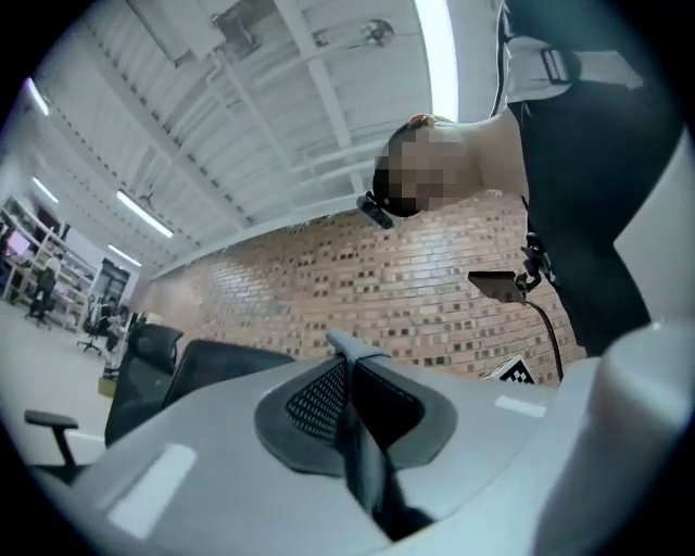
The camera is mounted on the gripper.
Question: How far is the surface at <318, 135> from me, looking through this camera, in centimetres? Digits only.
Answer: 126.4

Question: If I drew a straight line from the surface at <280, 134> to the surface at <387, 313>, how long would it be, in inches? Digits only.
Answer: 72.7

